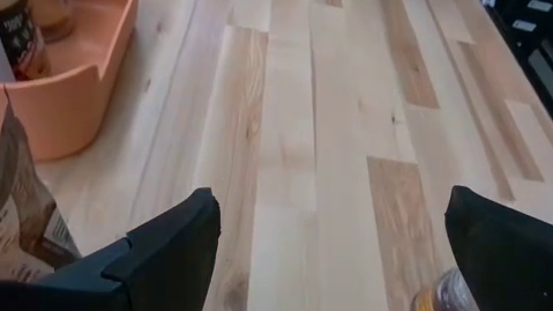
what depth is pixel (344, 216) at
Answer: 268 millimetres
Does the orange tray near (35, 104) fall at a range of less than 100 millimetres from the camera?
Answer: No
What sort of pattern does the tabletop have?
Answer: Wood grain in joined strips
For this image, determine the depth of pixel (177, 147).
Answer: 276 millimetres
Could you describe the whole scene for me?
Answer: A light wooden surface made of joined boards fills most of the view, with two dark gripper fingers reaching in from the bottom. An orange-pink bin holding some containers sits at the upper left, with a brown package below it. Part of a shiny rounded item shows near the right finger, and something black is in the top right corner.
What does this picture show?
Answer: It shows a gripper's view of a wooden tabletop with a few items around its edges, including a bin and a package.
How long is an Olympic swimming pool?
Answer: An Olympic swimming pool is 50 metres long.
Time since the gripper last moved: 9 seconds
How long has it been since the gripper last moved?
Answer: 9 seconds
